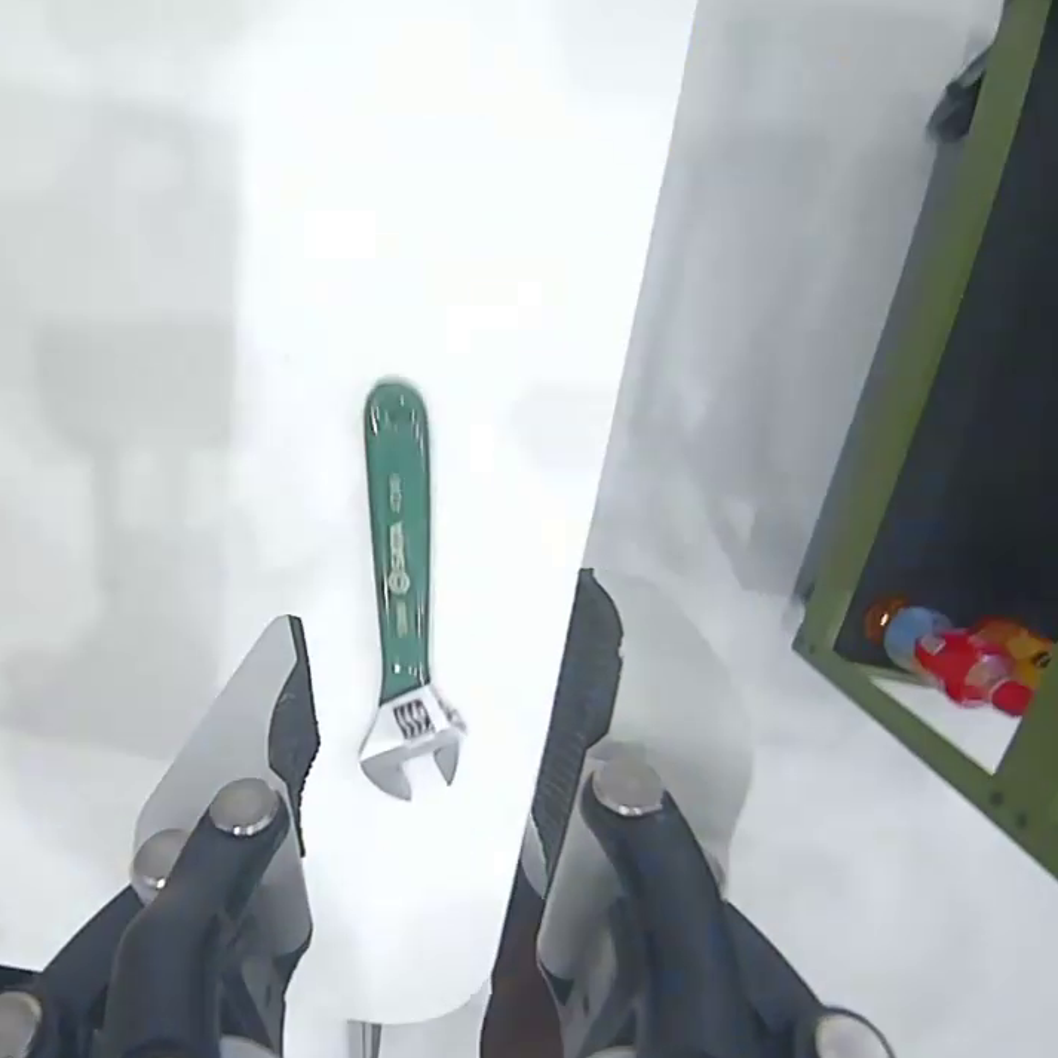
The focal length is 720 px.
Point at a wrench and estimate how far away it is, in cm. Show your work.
Position in the image: (402, 576)
Edge pixels: (410, 800), (417, 391)
Size in pixels = √((417 - 410)² + (800 - 391)²) = 409 px
True size ≈ 15.6 cm
Depth = focal length · true size / size in pixels = 720 · 15.6 / 409 = 27.5 cm
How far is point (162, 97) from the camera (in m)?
0.205
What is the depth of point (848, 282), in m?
0.775
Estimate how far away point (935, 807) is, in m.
0.992
